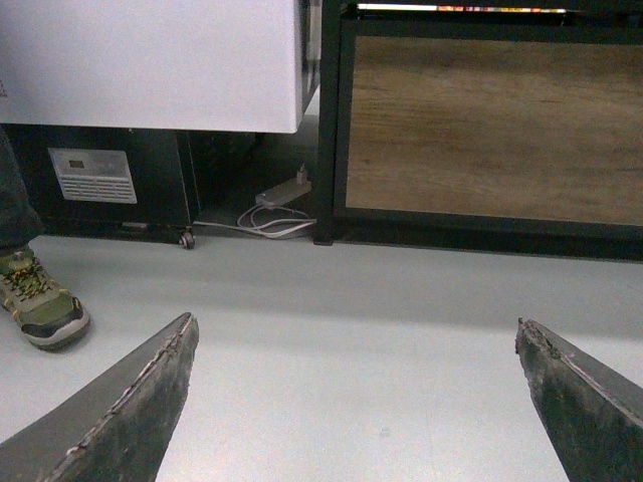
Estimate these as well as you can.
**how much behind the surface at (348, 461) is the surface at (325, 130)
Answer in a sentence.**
It's 31 centimetres deeper.

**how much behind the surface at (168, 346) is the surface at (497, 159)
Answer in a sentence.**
It's 83 centimetres deeper.

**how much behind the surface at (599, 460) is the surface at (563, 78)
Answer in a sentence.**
It's 74 centimetres deeper.

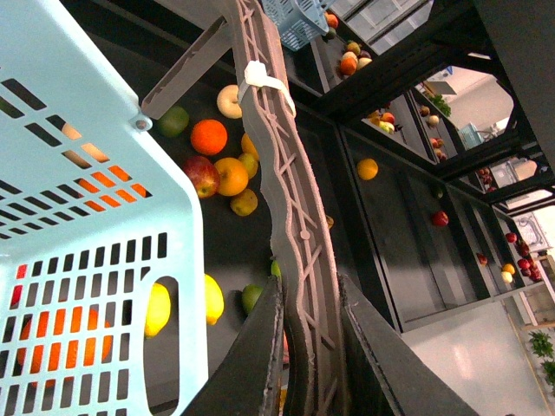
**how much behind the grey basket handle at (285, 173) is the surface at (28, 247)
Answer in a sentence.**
It's 20 centimetres deeper.

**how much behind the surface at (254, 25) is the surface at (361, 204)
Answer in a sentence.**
It's 91 centimetres deeper.

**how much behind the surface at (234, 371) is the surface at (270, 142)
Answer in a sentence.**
It's 5 centimetres deeper.

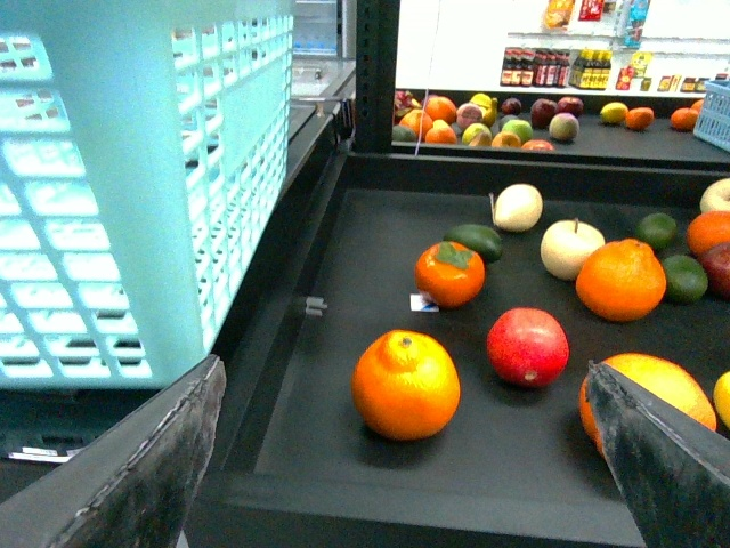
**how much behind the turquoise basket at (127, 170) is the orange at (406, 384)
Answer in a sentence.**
It's 22 centimetres deeper.

